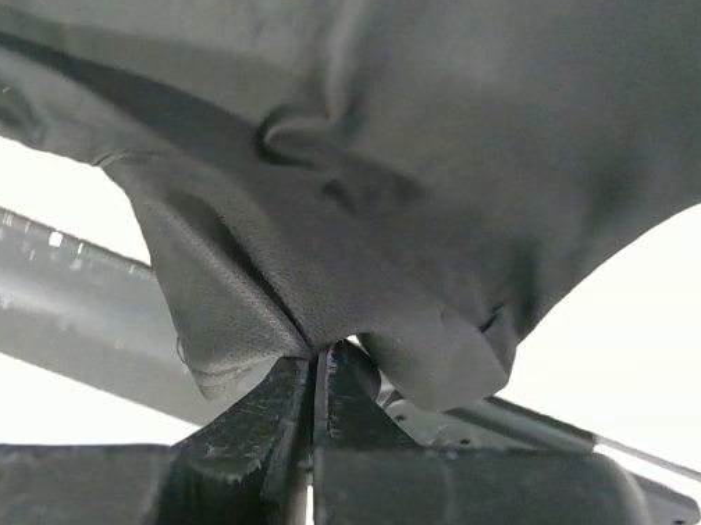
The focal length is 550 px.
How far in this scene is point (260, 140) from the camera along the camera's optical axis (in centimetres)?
21.7

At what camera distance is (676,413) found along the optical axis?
11.12 inches

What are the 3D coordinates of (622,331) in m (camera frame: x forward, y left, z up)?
(0.256, -0.127, -0.032)

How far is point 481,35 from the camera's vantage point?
188 millimetres

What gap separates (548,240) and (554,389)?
101mm

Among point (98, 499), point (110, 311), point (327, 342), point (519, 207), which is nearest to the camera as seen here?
point (98, 499)

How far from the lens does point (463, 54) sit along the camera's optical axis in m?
0.193

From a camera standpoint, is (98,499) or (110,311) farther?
(110,311)

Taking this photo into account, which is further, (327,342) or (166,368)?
(166,368)

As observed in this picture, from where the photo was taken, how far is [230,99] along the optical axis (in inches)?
8.47

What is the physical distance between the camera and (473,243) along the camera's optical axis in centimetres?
22.8

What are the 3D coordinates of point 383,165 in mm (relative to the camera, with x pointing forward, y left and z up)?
(220, -13, 38)

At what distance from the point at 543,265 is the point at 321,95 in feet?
0.376

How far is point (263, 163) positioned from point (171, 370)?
167mm

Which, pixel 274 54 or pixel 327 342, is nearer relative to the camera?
pixel 327 342

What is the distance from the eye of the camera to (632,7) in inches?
6.95

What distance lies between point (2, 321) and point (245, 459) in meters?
0.321

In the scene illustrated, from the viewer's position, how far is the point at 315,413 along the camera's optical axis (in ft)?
0.303

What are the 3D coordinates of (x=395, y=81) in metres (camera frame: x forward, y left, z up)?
(0.202, -0.016, 0.066)

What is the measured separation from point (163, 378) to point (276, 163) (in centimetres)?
17.9

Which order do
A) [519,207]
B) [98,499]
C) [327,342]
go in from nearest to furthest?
[98,499]
[327,342]
[519,207]

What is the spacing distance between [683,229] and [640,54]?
0.076 meters

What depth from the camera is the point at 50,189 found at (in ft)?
0.852
